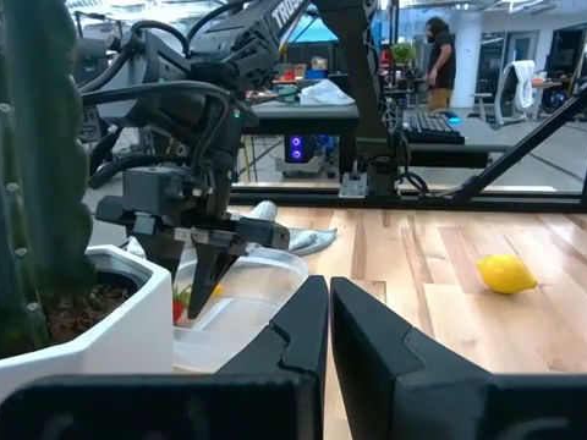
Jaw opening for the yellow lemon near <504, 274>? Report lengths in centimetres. That'd be about 5 cm.
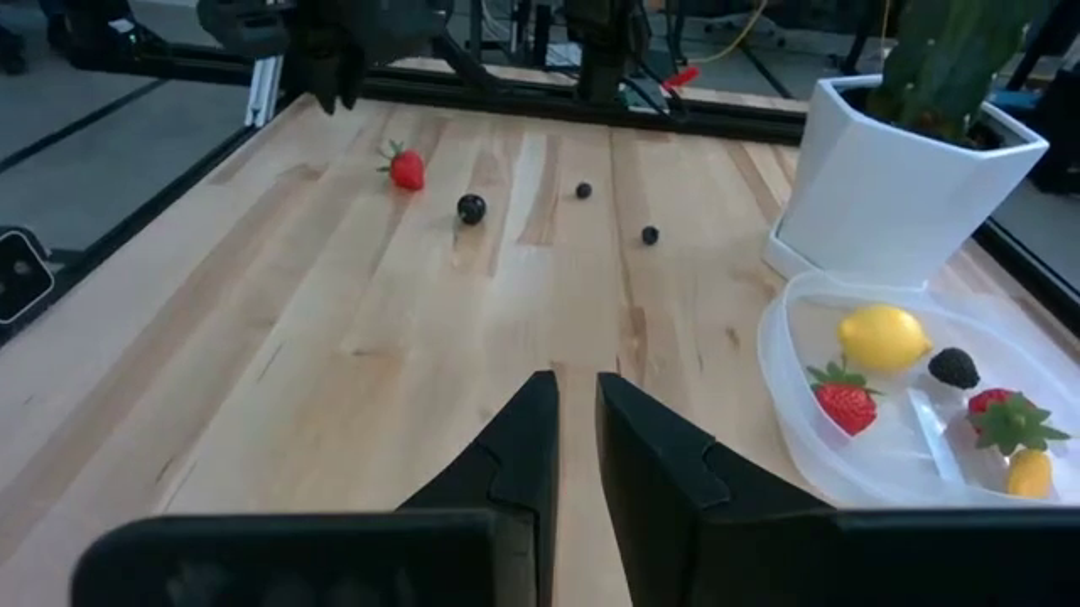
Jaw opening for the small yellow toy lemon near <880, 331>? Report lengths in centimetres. That'd be about 5 cm.
